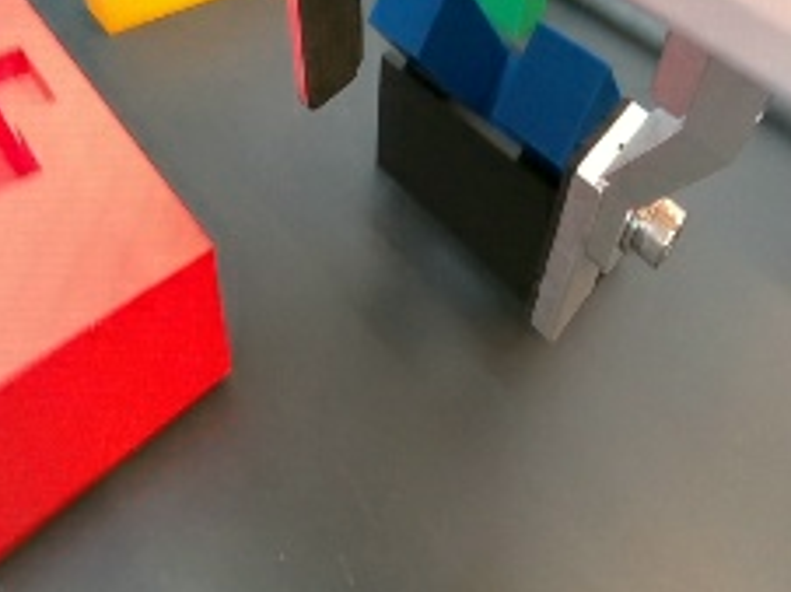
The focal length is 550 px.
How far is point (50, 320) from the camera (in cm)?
15.6
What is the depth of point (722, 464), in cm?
21.3
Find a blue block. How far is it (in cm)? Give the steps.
Position in the image: (421, 8)
Edges: (414, 59), (473, 0)
Size in the image = √((473 - 414)² + (59 - 0)²) = 83 px
Physical size ≈ 3.4 cm
Depth = focal length · physical size / size in the image = 550 · 3.4 / 83 = 22.5 cm
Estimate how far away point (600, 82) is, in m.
0.18
